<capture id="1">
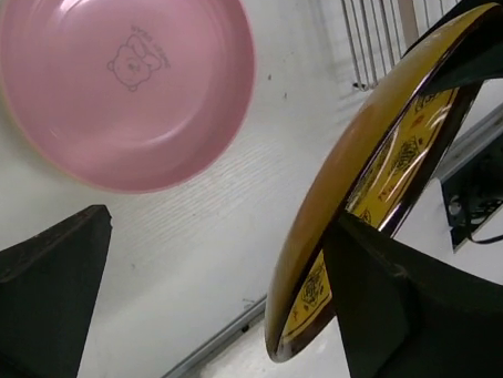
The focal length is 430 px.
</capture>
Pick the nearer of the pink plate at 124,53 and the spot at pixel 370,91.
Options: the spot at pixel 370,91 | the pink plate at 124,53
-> the pink plate at 124,53
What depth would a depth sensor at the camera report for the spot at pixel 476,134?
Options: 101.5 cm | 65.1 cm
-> 65.1 cm
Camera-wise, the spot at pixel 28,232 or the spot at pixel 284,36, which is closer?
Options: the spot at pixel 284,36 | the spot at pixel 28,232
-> the spot at pixel 28,232
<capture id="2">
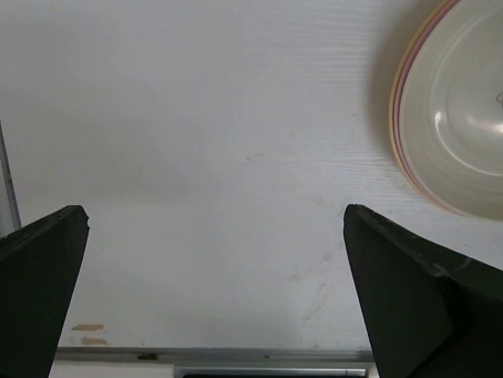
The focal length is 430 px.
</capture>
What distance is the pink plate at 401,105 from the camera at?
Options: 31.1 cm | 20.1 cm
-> 31.1 cm
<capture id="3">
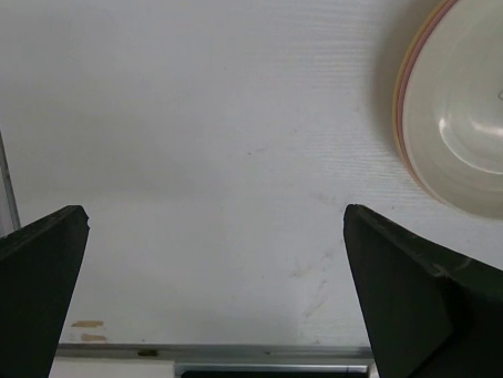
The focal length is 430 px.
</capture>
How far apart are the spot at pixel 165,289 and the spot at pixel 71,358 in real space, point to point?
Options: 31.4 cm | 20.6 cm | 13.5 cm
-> 13.5 cm
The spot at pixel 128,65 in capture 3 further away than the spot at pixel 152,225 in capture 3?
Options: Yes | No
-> No
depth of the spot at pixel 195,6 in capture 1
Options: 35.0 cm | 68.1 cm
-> 35.0 cm
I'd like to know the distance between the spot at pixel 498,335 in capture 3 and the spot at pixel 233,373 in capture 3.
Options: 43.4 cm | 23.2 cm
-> 43.4 cm
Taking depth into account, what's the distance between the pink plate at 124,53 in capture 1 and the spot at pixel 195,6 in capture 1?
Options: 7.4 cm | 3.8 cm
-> 7.4 cm
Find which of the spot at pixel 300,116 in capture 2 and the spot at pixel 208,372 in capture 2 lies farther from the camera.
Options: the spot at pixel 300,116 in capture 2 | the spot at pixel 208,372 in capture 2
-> the spot at pixel 208,372 in capture 2
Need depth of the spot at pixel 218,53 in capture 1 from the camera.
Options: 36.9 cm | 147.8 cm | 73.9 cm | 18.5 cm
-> 36.9 cm
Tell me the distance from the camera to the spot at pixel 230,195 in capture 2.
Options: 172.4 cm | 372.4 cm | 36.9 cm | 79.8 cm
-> 36.9 cm
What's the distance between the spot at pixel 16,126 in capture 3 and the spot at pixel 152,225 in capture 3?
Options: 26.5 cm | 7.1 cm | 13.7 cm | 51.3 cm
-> 13.7 cm
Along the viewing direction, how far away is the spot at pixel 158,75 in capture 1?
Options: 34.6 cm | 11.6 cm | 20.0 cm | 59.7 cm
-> 34.6 cm
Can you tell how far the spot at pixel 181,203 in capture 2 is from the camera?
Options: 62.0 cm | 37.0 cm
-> 37.0 cm
